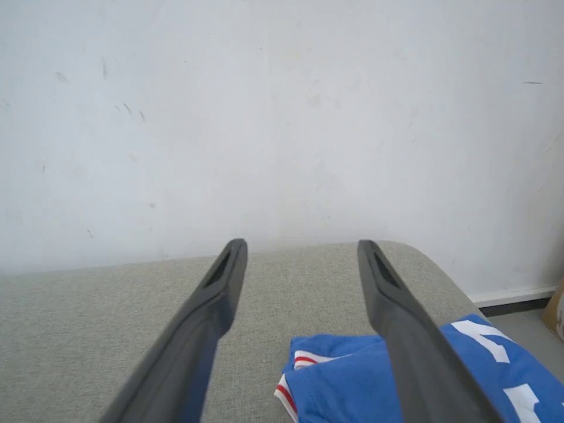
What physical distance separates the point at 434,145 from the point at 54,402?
23.75 inches

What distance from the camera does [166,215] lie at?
1.781 ft

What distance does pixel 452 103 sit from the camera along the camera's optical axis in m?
0.47

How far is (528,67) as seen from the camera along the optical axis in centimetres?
44.8

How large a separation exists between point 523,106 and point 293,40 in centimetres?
42.5

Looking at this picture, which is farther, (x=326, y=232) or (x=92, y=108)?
(x=326, y=232)

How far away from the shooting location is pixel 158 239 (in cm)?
56.6

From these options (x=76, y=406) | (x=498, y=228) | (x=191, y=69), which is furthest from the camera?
(x=498, y=228)

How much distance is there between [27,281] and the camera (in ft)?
1.40

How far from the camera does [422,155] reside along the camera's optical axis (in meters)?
0.52

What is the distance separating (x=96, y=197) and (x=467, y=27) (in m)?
0.67

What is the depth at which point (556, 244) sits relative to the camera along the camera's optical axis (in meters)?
0.64

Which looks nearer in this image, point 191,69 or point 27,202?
point 191,69

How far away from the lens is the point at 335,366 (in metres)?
0.23

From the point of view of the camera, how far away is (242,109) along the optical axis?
46.1 cm

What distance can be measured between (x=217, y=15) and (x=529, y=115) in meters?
0.56

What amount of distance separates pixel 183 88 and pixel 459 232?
603 mm

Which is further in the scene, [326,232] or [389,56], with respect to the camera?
[326,232]

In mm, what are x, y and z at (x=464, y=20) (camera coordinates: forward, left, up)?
(413, -279, 293)

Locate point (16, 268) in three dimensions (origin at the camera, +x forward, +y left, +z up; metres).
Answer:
(0.578, 0.514, -0.111)

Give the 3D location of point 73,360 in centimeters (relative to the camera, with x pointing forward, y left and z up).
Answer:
(28.4, 19.9, -14.2)

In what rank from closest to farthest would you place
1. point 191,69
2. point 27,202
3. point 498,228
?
point 191,69, point 27,202, point 498,228

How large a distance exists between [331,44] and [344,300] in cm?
36.4
